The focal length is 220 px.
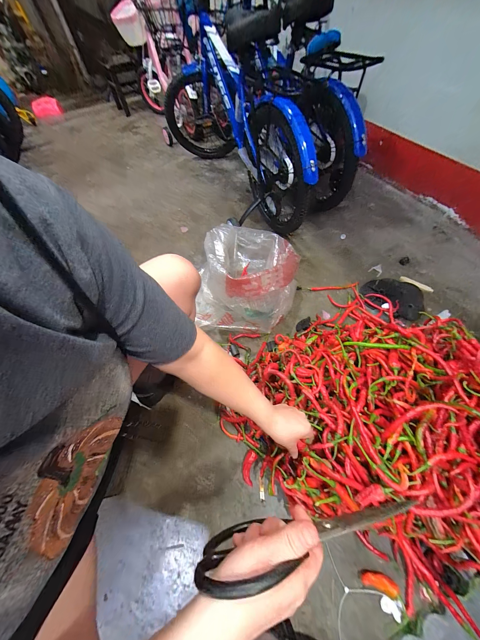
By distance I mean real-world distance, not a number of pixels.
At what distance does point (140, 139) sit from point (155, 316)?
1.878 metres

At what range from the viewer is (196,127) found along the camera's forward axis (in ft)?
4.632

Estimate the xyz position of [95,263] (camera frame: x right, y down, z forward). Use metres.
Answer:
(-0.106, -0.042, 0.161)

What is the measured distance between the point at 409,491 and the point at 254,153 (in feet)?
3.363

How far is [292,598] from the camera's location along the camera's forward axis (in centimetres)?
17.8

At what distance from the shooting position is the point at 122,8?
109.2cm

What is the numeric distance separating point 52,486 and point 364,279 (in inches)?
39.46

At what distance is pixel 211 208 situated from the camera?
114.6 cm

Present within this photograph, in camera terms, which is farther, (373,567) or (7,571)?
(373,567)

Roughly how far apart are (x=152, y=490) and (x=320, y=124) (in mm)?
1379

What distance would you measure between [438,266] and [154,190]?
1.450 metres

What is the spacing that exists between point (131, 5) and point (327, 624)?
7.626 feet

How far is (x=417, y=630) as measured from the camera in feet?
1.394

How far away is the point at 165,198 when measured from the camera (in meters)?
1.214

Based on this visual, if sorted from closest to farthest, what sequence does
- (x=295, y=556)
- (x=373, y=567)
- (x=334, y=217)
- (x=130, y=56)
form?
(x=295, y=556), (x=373, y=567), (x=334, y=217), (x=130, y=56)

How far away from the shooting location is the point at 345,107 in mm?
769

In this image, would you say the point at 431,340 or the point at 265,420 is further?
the point at 431,340

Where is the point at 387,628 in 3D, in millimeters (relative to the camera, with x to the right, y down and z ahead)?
(292, 609, 431)

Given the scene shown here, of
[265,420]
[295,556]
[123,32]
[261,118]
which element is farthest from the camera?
[123,32]

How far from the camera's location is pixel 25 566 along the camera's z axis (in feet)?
0.477

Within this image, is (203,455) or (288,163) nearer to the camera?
(203,455)

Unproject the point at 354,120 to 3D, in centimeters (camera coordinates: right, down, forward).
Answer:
(44.1, -76.5, 84.0)

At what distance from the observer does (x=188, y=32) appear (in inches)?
43.01
